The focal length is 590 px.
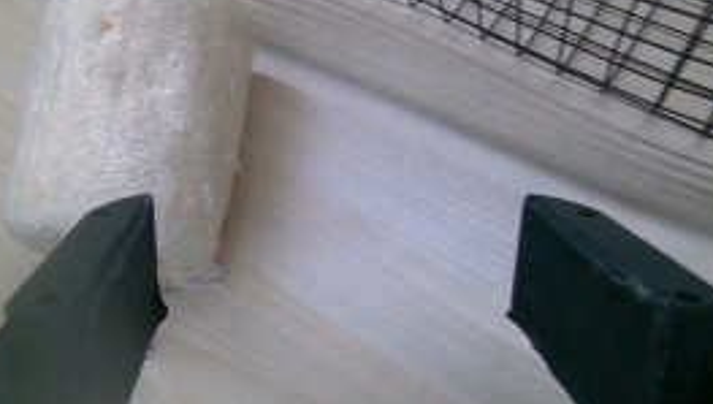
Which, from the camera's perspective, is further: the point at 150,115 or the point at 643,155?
the point at 643,155

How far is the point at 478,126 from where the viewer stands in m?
0.18

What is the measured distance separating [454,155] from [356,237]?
0.04 m

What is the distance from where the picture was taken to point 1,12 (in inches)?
9.72

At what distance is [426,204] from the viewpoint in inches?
6.88

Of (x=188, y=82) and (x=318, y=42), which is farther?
(x=318, y=42)

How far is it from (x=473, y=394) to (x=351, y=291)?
4.2 centimetres

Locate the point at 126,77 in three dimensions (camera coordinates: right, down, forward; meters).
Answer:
(-0.059, -0.032, 0.145)

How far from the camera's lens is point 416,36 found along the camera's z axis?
0.19 meters

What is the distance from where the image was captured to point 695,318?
71mm

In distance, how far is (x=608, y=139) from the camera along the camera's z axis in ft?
0.56

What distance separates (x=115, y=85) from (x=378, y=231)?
0.274ft

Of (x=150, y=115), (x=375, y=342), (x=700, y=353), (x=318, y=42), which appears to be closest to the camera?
(x=700, y=353)

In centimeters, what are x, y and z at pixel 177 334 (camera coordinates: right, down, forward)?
(-5.5, 4.1, 17.7)

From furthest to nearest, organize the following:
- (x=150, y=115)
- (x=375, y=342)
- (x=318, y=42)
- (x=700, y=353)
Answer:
(x=318, y=42) → (x=375, y=342) → (x=150, y=115) → (x=700, y=353)

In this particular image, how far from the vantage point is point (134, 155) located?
138mm

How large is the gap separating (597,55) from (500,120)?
0.108 feet

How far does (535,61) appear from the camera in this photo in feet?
0.60

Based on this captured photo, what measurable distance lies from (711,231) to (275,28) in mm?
145

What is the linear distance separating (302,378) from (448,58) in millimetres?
107

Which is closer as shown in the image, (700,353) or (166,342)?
(700,353)

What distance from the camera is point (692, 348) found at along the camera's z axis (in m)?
0.07

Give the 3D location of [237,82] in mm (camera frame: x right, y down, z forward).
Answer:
(-34, -34, 166)
